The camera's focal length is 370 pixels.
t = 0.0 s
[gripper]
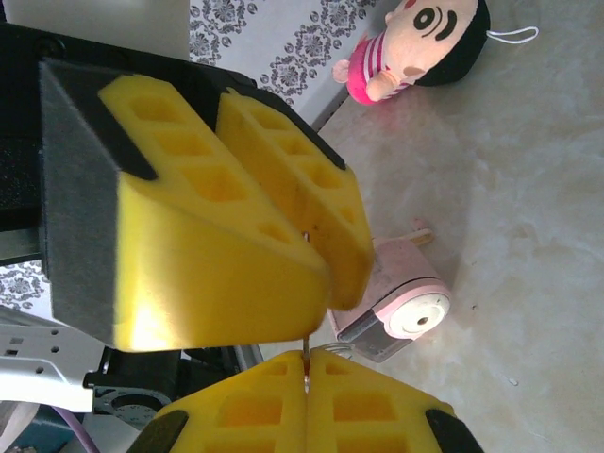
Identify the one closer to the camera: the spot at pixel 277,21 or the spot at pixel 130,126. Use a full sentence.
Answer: Comparing the spot at pixel 277,21 and the spot at pixel 130,126, the smaller distance from the camera belongs to the spot at pixel 130,126.
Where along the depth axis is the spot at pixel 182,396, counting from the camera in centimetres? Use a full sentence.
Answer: The camera sees the spot at pixel 182,396 at a depth of 35.5 cm.
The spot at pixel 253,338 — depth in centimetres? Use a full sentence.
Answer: The spot at pixel 253,338 sits 7.2 cm from the camera.
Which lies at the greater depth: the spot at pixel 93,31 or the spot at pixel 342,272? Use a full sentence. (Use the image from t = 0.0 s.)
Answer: Measured from the camera, the farther of the spot at pixel 93,31 and the spot at pixel 342,272 is the spot at pixel 93,31.
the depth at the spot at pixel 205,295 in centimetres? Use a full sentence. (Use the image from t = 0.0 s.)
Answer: The spot at pixel 205,295 has a depth from the camera of 6.7 cm.
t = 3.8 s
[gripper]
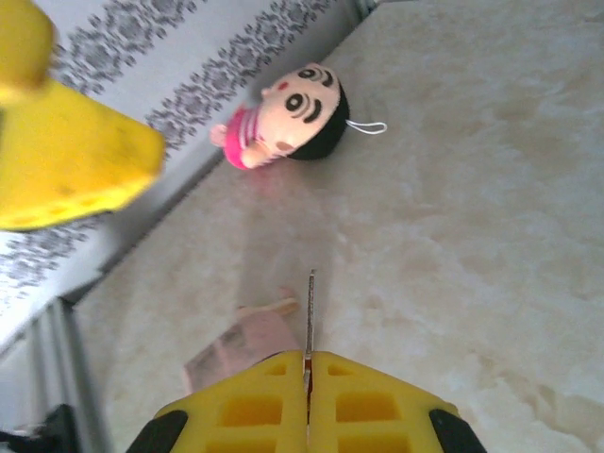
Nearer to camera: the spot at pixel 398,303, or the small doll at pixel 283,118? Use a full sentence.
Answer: Depth-wise, of the spot at pixel 398,303 and the small doll at pixel 283,118, the nearer is the spot at pixel 398,303.
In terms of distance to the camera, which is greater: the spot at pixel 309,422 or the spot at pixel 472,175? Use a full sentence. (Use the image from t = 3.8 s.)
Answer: Of the spot at pixel 309,422 and the spot at pixel 472,175, the one sitting further away is the spot at pixel 472,175.
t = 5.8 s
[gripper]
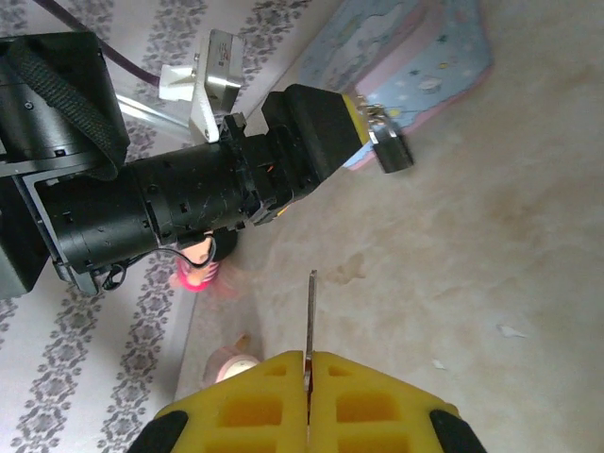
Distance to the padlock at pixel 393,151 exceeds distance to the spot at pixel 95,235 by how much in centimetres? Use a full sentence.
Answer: The padlock at pixel 393,151 sits deeper in the scene than the spot at pixel 95,235, by 11.2 cm.
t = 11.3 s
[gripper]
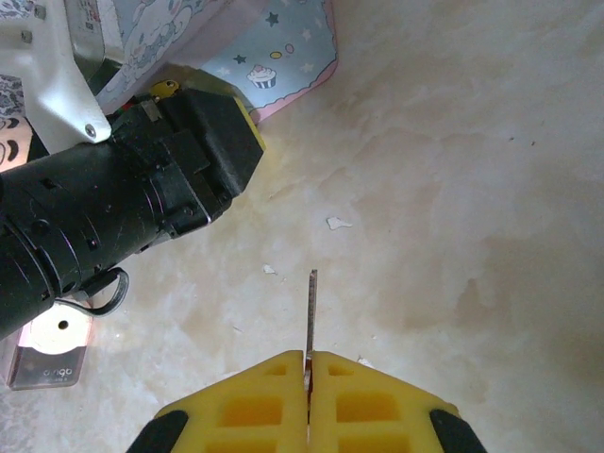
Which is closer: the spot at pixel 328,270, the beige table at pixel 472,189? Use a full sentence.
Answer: Between the spot at pixel 328,270 and the beige table at pixel 472,189, the one more in the foreground is the beige table at pixel 472,189.
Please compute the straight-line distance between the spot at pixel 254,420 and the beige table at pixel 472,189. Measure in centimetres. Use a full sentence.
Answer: From the spot at pixel 254,420 to the beige table at pixel 472,189 it is 12.5 cm.
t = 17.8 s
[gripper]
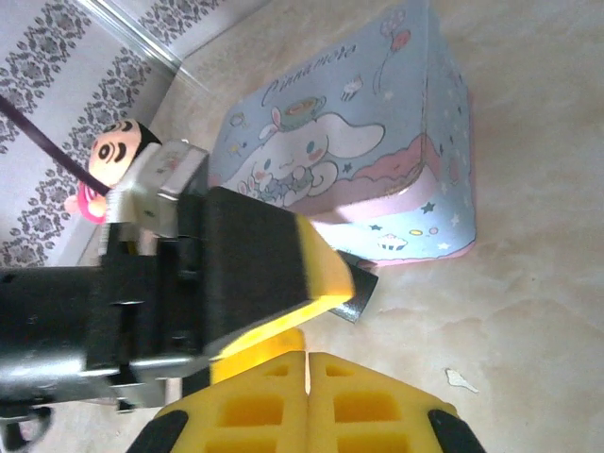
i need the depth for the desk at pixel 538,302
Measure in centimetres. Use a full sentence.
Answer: The distance from the camera to the desk at pixel 538,302 comes out to 16.7 cm.
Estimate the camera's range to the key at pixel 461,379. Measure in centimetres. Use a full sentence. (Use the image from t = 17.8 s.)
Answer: Measured from the camera, the key at pixel 461,379 is 17.4 cm away.
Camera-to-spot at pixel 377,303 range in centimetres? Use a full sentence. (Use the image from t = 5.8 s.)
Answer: The distance from the camera to the spot at pixel 377,303 is 30.5 cm.
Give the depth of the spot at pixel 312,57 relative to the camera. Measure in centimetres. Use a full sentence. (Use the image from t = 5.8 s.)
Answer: Seen from the camera, the spot at pixel 312,57 lies at a depth of 38.4 cm.
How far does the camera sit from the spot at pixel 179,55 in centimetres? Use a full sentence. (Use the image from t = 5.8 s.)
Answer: Looking through the camera, the spot at pixel 179,55 is about 71.5 cm away.
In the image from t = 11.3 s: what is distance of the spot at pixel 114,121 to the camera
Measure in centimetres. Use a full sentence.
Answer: The distance from the camera to the spot at pixel 114,121 comes out to 17.0 cm.
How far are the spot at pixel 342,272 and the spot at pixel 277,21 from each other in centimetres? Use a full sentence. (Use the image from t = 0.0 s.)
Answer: Measured in 3D, the distance from the spot at pixel 342,272 to the spot at pixel 277,21 is 56.8 cm.
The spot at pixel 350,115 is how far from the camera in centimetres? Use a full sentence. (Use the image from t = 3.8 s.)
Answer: The range from the camera to the spot at pixel 350,115 is 49.0 cm.
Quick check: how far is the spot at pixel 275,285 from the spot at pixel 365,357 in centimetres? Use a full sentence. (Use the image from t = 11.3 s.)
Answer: The 3D distance between the spot at pixel 275,285 and the spot at pixel 365,357 comes to 6.9 cm.
